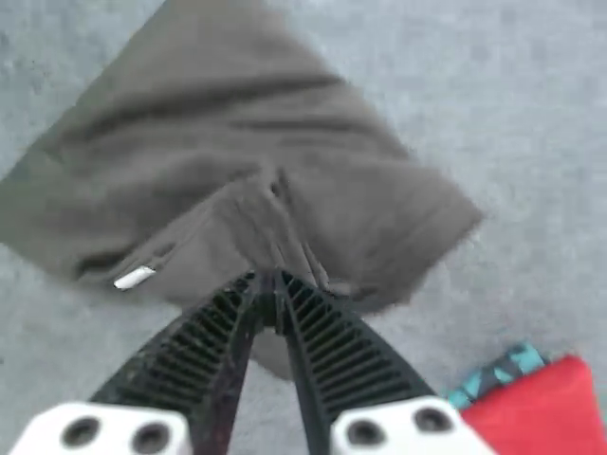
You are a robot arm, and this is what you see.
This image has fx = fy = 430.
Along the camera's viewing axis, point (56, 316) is 22.5 cm out.
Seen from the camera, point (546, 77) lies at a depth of 22.8 cm.
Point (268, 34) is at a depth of 20.3 cm.
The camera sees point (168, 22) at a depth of 19.7 cm.
